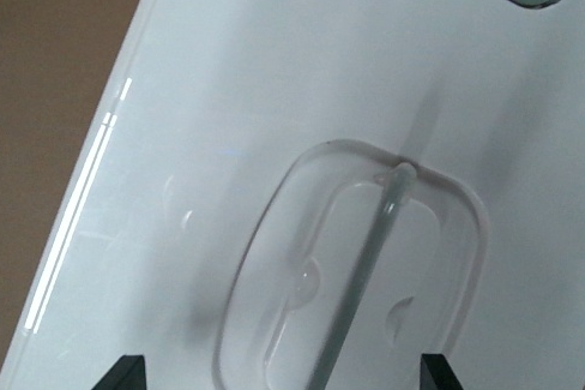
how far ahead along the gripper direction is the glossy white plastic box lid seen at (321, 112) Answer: 2.9 centimeters.
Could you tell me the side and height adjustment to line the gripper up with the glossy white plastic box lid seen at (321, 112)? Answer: Right by 1.4 centimeters / up by 9.1 centimeters.
